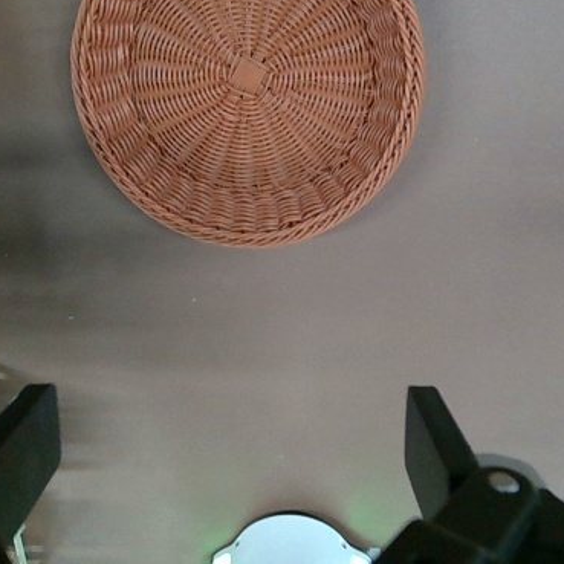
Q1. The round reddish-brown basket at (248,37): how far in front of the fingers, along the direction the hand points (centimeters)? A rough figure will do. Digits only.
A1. 38

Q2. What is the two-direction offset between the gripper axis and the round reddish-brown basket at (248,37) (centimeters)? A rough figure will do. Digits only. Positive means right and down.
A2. (-1, -14)

